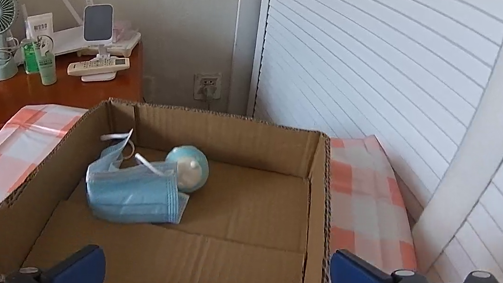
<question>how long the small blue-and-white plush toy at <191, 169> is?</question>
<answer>46 mm</answer>
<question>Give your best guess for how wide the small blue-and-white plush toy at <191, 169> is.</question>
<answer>32 mm</answer>
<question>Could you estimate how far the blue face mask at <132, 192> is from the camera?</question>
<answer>310 mm</answer>
